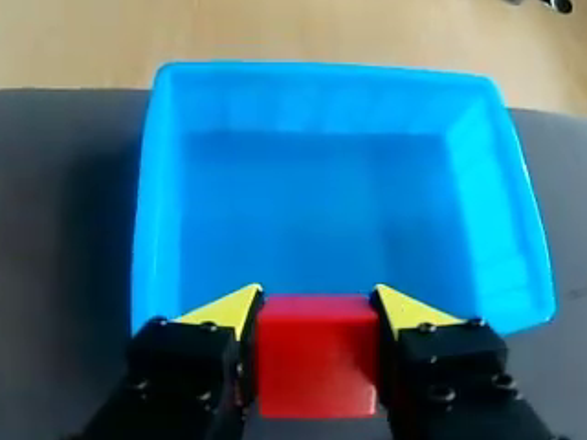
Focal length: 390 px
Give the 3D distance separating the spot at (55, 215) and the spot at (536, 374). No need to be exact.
38 centimeters

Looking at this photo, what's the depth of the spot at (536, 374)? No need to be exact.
24 centimeters

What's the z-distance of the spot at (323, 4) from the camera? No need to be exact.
127 centimeters

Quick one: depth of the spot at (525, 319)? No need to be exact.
18 centimeters

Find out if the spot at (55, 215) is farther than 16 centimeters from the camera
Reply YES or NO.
YES

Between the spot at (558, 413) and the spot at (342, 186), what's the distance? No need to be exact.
26 centimeters

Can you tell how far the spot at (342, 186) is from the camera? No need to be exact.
27 centimeters

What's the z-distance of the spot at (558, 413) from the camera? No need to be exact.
23 centimeters

